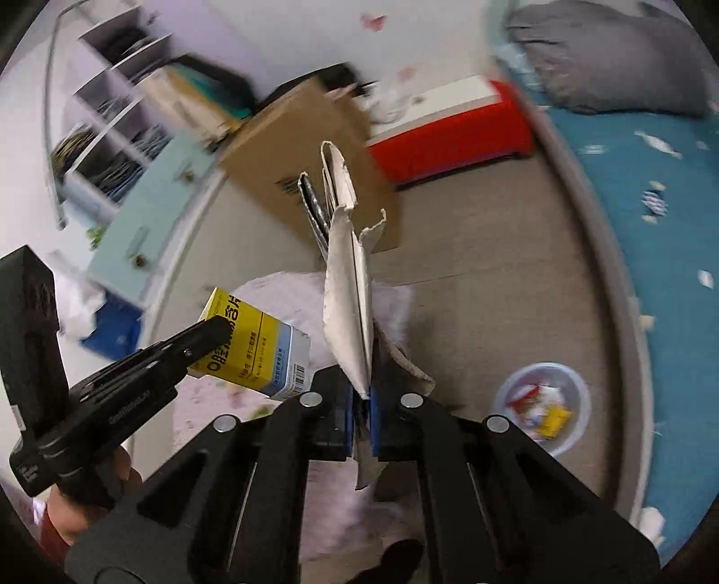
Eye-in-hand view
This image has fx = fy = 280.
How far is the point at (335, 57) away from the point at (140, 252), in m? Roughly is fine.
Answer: 1.30 meters
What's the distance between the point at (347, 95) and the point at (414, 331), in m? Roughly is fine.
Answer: 1.10 meters
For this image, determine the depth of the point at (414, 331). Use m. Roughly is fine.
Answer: 1.08 meters
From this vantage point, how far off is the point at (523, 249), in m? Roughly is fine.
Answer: 0.98 meters
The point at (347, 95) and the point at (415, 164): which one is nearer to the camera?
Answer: the point at (347, 95)
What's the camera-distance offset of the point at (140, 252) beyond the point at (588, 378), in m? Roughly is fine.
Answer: 0.15 meters
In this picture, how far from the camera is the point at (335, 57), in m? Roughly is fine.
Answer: 1.11 meters
